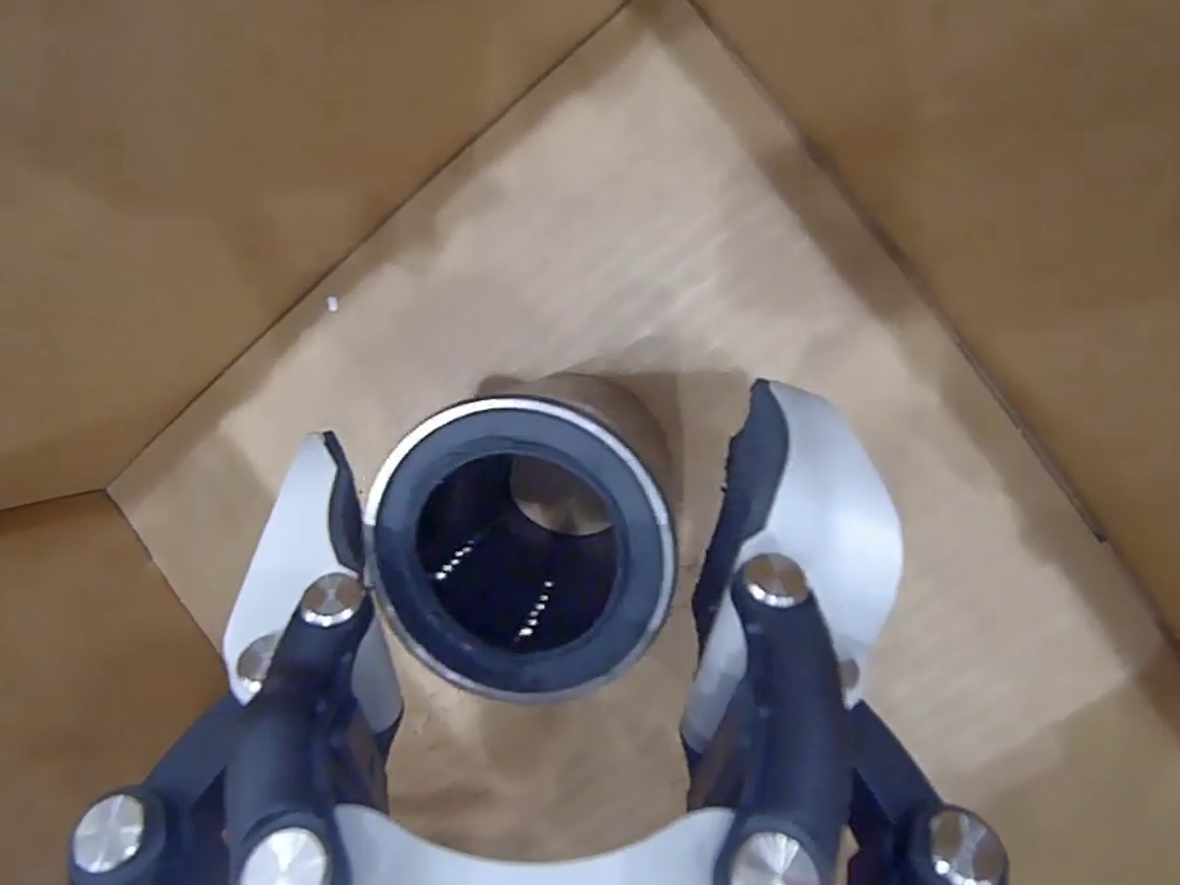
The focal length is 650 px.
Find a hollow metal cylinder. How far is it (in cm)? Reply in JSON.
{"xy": [519, 526], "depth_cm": 15.8}
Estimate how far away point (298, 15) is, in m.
0.09
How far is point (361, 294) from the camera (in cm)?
17.3
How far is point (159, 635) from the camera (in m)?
0.18
